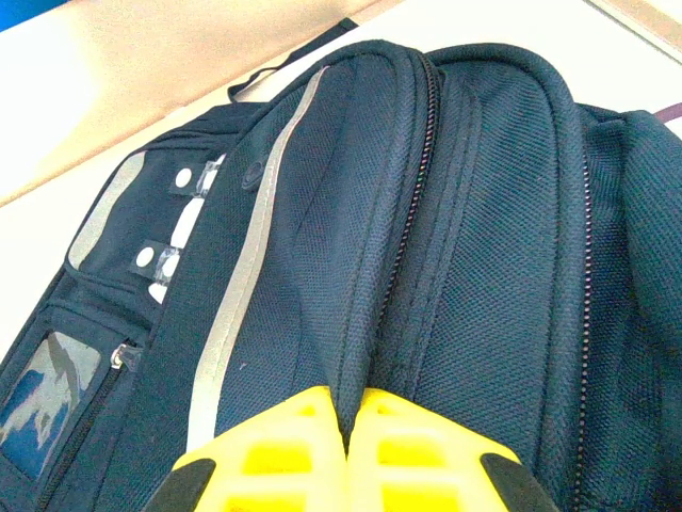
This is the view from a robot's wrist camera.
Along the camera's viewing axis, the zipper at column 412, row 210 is 10 centimetres out.
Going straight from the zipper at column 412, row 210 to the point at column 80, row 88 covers 43 centimetres.
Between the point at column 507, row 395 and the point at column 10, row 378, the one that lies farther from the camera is the point at column 10, row 378.
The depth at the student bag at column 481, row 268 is 10 centimetres.
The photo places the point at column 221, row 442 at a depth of 7 centimetres.
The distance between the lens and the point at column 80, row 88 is 40 centimetres.
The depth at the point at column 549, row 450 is 8 centimetres.
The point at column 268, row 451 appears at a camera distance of 7 centimetres.
